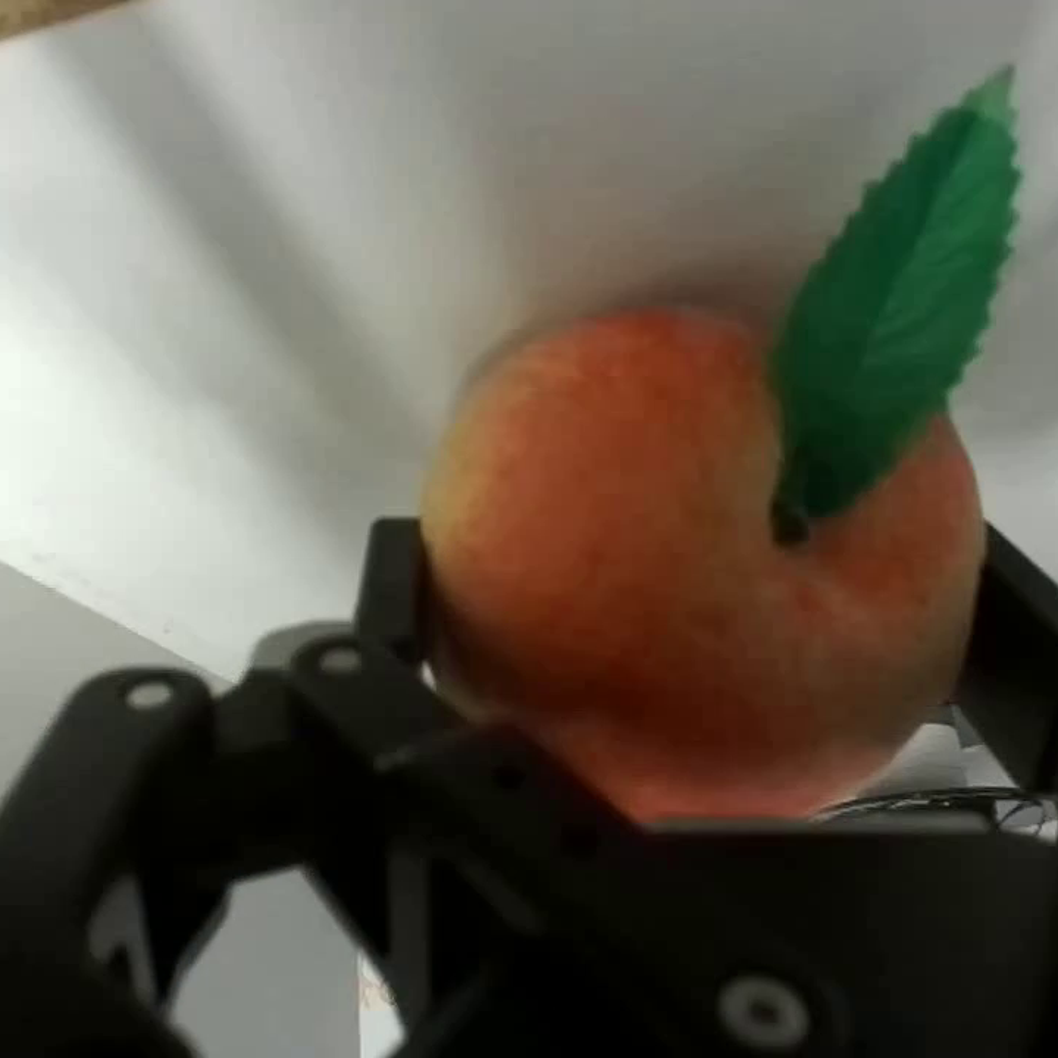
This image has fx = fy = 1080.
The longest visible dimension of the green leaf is 4.8 centimetres.
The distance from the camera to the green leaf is 11.4 centimetres.
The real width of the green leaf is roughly 1.9 centimetres.
